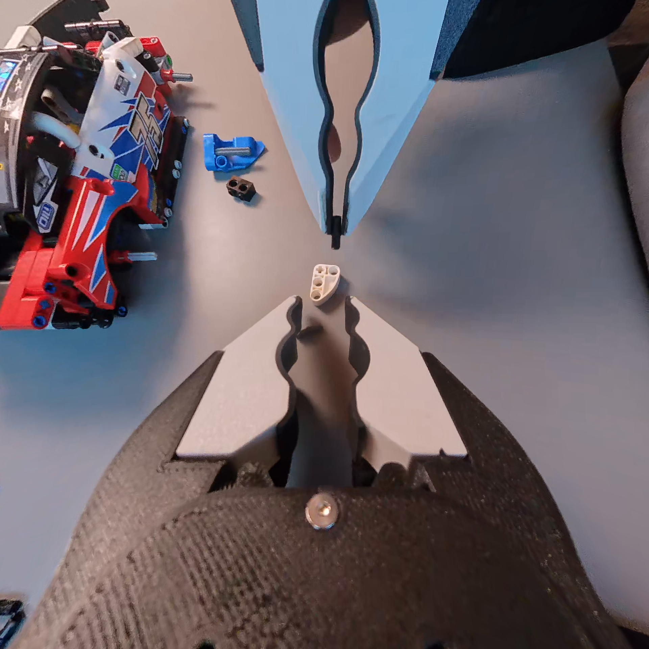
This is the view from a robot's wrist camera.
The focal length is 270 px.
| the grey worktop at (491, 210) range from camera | 17.3 cm. |
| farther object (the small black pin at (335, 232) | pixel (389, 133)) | The small black pin at (335, 232). |
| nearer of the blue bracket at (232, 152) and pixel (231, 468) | Pixel (231, 468). |
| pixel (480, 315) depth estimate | 15.4 cm. |
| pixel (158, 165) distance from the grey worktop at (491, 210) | 22.5 cm. |
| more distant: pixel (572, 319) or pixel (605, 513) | Pixel (572, 319). |
